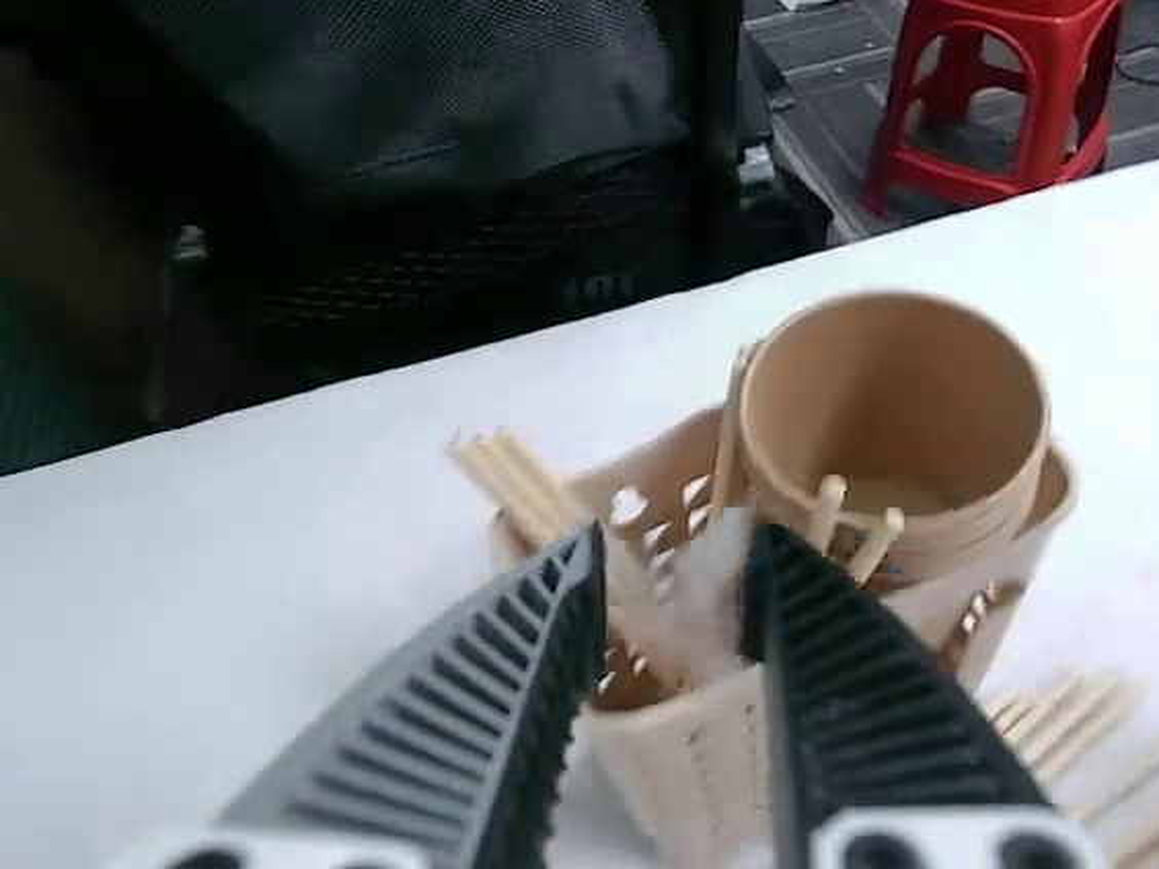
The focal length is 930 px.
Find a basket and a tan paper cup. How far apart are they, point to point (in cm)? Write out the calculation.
Basket: at (683, 757), depth ≈ 25.0 cm
Tan paper cup: at (901, 395), depth ≈ 26.3 cm
Difference in the image plane ≈ 11.5 cm
Depth difference = 26.3 − 25.0 = 1.3 cm
Distance = √(difference in the image plane² + depth difference²) = √(11.5² + 1.3²) = 11.6 cm
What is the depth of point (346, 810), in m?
0.081
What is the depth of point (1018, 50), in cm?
133.1
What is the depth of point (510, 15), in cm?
60.1
